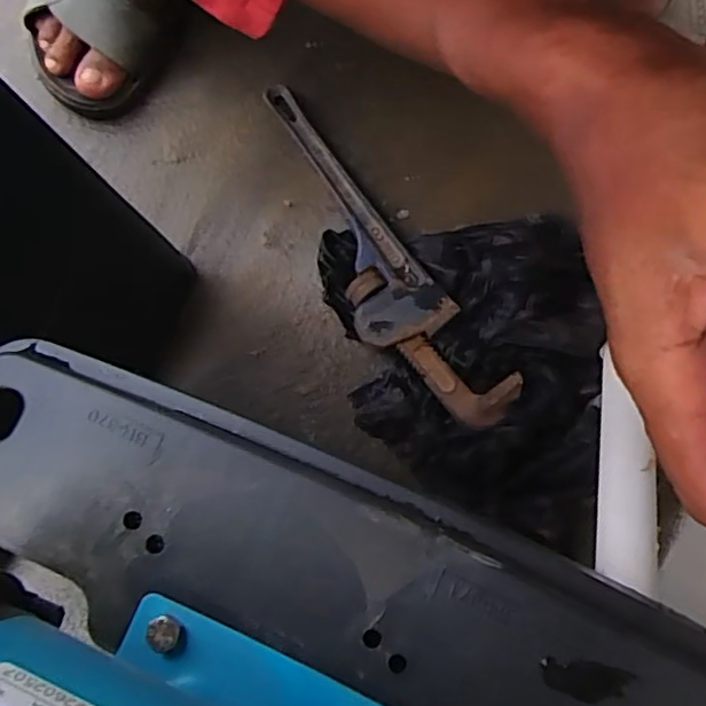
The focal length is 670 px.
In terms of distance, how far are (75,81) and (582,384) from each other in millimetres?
404

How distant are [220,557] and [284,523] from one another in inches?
0.90

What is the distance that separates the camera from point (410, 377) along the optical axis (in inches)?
16.76

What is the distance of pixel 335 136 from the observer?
0.48 meters

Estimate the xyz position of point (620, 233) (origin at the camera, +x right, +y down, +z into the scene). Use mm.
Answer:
(65, -29, 163)

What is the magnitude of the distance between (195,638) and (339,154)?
353 millimetres

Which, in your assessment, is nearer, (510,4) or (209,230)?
(510,4)

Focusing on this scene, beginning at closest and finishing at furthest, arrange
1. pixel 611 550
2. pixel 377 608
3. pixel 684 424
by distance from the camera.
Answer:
pixel 684 424
pixel 377 608
pixel 611 550

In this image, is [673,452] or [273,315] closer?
[673,452]

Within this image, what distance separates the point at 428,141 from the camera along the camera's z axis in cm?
49.3

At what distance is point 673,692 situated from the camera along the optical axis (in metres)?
0.19

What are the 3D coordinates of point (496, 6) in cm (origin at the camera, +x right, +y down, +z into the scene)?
(4.4, -10.7, 20.6)

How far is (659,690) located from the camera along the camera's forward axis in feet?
0.63

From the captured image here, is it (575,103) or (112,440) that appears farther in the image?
(112,440)

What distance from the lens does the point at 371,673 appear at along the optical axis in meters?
0.20

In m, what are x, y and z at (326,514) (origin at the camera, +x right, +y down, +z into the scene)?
(-0.008, 0.050, 0.210)

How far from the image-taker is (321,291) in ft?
1.51

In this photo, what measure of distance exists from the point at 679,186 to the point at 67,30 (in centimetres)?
46.6

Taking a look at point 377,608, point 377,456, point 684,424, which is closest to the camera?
point 684,424

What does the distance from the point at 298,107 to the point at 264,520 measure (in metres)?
0.35

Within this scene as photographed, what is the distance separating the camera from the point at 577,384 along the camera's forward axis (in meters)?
0.42

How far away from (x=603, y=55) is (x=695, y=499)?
11.7cm

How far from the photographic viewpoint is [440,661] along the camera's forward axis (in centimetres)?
20.2
